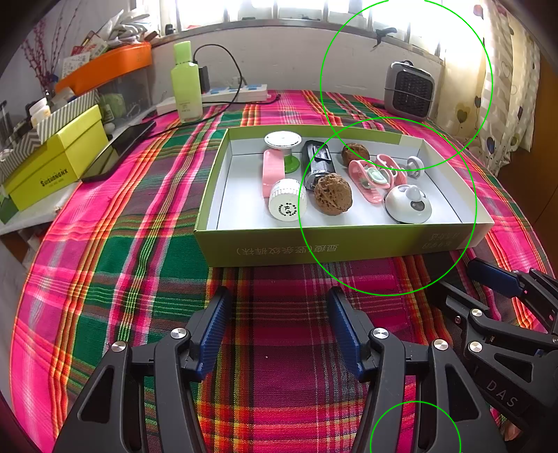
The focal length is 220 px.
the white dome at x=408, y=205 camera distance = 0.152 m
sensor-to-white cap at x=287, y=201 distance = 0.147 m
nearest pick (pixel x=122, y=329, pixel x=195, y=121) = pixel x=122, y=329
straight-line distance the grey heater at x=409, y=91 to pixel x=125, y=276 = 0.562 m
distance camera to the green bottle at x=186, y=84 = 0.268 m
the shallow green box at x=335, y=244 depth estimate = 0.123 m
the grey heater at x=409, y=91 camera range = 0.322 m
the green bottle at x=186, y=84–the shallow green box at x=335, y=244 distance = 0.354 m
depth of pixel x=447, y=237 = 0.126 m
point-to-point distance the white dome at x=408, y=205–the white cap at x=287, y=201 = 0.100 m
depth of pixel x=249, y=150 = 0.223 m
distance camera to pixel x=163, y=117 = 0.368 m
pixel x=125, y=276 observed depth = 0.132 m
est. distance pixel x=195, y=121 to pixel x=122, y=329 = 0.348 m
